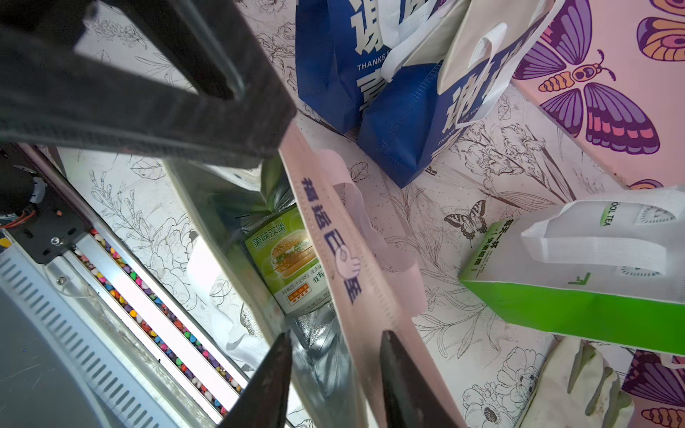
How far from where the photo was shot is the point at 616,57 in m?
0.411

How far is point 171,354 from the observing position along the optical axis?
1.080 ft

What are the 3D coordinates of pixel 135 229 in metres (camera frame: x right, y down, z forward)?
(-0.296, 0.026, 0.355)

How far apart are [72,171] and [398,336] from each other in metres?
0.505

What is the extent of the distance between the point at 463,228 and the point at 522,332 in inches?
7.28

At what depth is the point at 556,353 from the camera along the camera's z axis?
390 mm

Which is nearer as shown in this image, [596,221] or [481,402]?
[596,221]

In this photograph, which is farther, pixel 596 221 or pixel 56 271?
pixel 56 271

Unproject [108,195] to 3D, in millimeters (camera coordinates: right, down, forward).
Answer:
(-339, -20, 359)

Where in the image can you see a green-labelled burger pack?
(289, 255)

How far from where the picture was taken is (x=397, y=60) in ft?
0.922

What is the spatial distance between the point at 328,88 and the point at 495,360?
478mm

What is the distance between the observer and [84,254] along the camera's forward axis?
339 mm

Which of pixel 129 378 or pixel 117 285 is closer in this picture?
pixel 129 378

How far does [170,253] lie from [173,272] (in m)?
0.026

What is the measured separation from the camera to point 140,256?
0.348m

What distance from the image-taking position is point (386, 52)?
0.316m

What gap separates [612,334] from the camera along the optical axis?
0.814 ft
